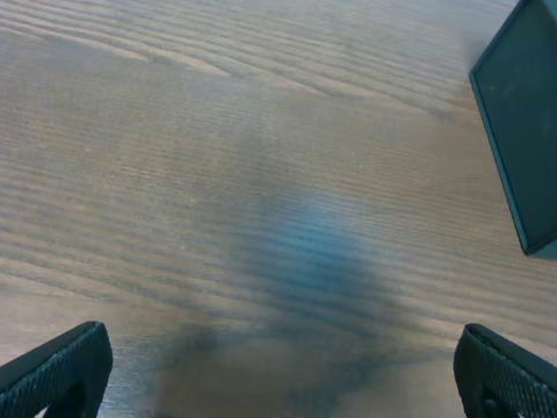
Less than 20 cm between the lens and pixel (x=376, y=17)?

no

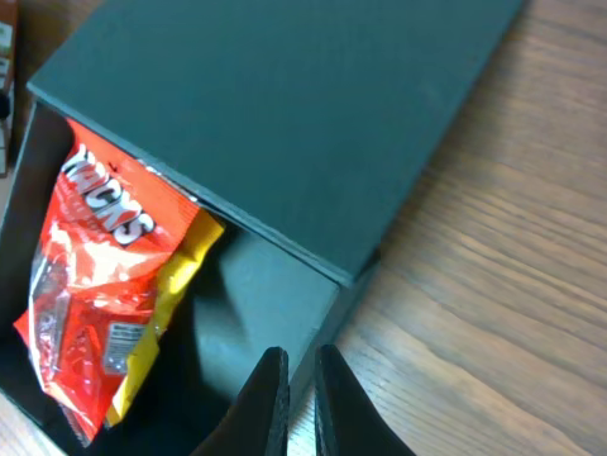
Less than 40 cm between the lens and pixel (x=56, y=124)?

yes

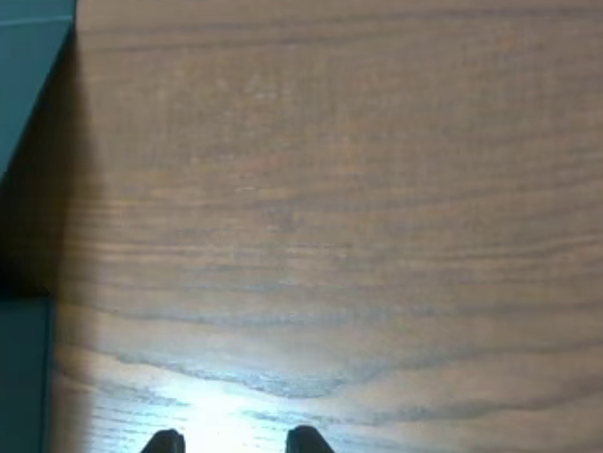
Less than 20 cm between the lens and pixel (x=451, y=446)?

no

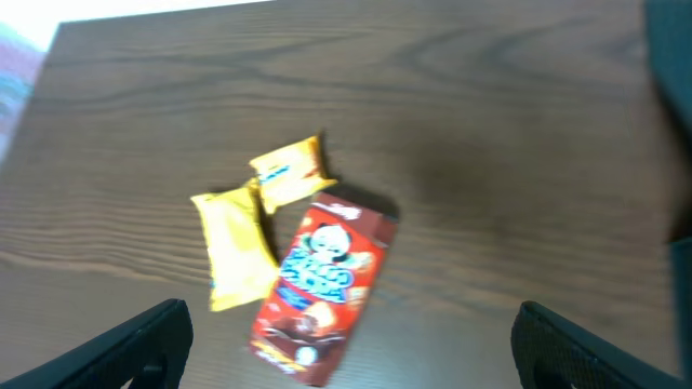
Less than 16 cm between the lens and pixel (x=371, y=49)?

no

